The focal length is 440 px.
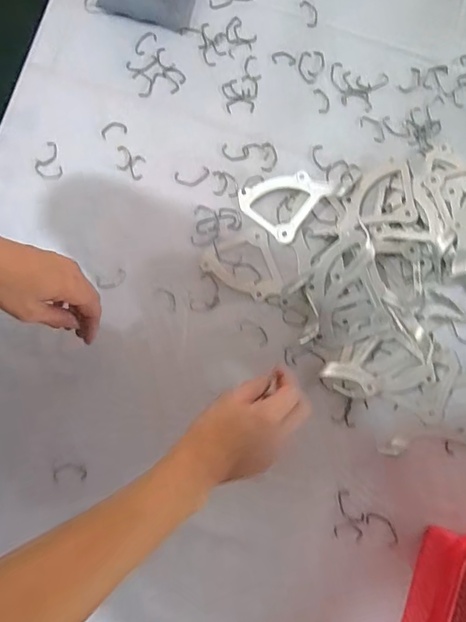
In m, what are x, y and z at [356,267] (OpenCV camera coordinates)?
(0.141, -0.051, 0.495)

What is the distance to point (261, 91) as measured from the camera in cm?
54.9

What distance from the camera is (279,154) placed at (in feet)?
1.774

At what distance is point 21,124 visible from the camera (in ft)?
1.840

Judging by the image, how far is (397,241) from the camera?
517mm

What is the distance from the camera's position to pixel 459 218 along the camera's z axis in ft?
1.616

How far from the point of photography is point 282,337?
1.722 feet

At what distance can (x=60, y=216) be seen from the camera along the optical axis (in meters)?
0.539

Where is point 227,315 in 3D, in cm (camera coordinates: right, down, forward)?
(-0.6, 0.3, 53.5)

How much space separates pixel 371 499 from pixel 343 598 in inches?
4.35

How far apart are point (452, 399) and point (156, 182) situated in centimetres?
44.1

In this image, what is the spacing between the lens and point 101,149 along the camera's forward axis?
1.806 ft

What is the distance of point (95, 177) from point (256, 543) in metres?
0.472

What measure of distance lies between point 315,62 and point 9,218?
0.435m

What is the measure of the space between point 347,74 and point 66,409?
0.545m

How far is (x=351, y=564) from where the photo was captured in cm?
51.4

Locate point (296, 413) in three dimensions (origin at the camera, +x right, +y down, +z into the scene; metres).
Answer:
(0.057, 0.089, 0.401)

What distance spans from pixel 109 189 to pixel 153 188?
0.181 ft
